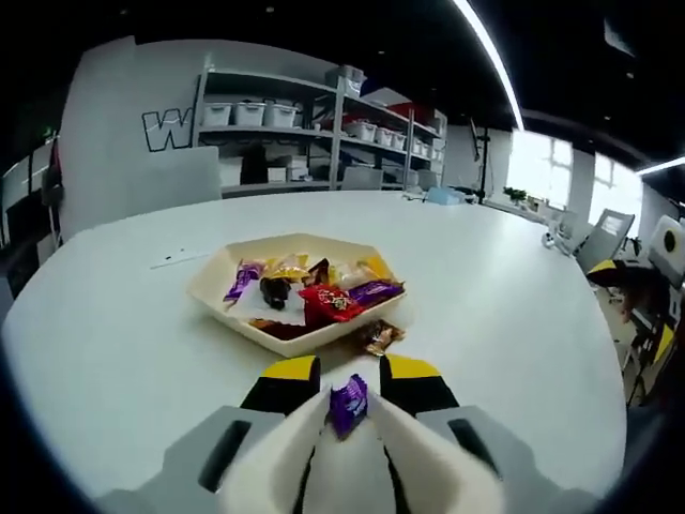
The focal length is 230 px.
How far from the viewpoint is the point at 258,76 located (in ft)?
4.534

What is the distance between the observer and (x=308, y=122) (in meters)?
2.478

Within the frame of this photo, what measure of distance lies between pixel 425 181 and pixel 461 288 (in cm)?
319.6

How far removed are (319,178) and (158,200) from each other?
2392 mm

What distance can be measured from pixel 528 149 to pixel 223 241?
5.978 meters

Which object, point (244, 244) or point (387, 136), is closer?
point (244, 244)

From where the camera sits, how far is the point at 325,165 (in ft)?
9.525

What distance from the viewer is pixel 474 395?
11.9 centimetres

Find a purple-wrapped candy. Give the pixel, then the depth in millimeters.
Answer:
(348,405), 105 millimeters

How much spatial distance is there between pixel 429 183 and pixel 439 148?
1.733m

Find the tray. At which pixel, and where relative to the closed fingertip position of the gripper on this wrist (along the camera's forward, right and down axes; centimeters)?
(214,284), offset (7.7, -13.3, -2.4)

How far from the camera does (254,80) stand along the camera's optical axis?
1.475 meters

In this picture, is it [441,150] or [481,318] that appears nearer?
[481,318]

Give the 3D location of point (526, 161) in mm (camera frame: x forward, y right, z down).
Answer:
(3658, 4127, -2243)

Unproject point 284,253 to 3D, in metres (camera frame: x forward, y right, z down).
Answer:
(0.296, -0.085, -0.007)

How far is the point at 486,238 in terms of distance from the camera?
537 mm

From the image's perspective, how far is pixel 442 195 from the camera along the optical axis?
43.25 inches

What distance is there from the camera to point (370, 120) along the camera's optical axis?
305.2cm

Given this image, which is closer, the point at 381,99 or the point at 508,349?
the point at 508,349
